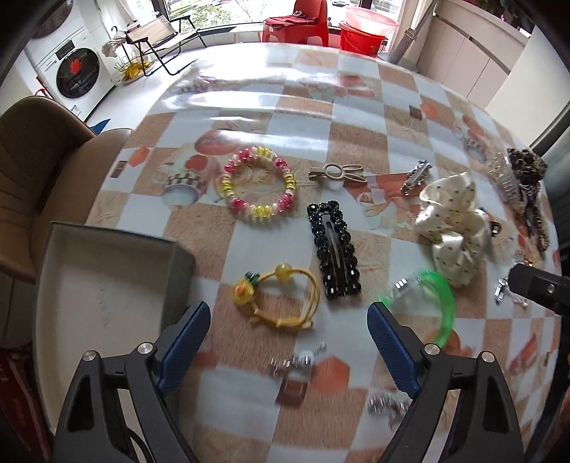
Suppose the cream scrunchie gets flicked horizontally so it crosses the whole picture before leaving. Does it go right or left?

left

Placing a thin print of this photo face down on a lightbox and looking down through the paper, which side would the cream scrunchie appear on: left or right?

left

